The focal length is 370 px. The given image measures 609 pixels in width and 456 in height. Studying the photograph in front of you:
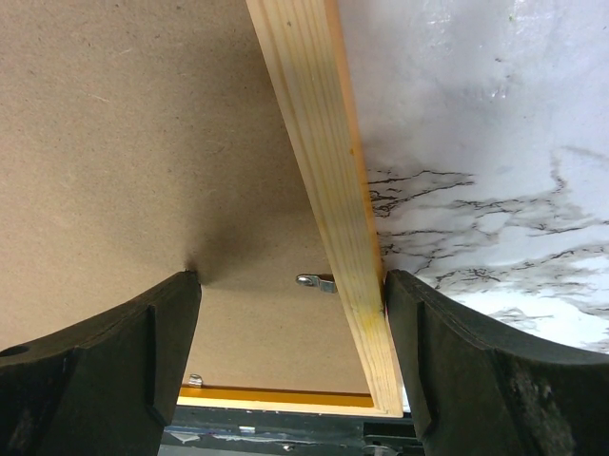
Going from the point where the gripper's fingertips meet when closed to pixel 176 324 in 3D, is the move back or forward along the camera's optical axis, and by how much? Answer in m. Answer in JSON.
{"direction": "back", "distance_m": 0.028}

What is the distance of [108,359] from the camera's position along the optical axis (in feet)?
0.262

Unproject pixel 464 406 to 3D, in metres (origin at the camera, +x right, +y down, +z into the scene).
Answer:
(0.032, 0.036, 0.076)

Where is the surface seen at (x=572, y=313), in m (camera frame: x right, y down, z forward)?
(0.112, 0.035, 0.156)

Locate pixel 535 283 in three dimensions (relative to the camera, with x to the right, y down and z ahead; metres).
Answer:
(0.090, 0.021, 0.146)

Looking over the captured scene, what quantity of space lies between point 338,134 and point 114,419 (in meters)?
0.087

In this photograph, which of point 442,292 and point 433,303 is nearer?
point 433,303

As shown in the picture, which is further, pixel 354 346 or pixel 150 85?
pixel 354 346

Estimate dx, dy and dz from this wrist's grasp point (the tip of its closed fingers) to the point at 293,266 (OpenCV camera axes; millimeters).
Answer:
(1, -5, 4)

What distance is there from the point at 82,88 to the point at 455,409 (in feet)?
0.428

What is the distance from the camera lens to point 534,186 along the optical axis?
0.113 m

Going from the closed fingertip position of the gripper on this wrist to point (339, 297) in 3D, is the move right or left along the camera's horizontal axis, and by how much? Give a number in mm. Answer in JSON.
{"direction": "right", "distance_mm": 20}

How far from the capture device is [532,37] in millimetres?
84

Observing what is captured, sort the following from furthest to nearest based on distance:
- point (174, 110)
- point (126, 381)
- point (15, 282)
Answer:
1. point (15, 282)
2. point (174, 110)
3. point (126, 381)

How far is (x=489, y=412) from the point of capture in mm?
66

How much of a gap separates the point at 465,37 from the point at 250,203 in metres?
0.081

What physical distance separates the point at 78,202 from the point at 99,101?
50mm

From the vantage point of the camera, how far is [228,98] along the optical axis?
10.5 cm

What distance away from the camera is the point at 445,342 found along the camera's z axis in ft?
0.282

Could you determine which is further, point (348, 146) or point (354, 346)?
point (354, 346)

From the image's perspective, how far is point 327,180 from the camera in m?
0.109

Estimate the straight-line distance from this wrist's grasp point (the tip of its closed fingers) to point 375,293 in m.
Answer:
0.033

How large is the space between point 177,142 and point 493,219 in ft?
0.350

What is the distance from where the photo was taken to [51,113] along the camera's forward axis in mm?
116

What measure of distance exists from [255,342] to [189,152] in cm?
11.9

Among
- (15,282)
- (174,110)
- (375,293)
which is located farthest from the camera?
(15,282)

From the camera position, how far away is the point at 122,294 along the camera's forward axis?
7.23 inches
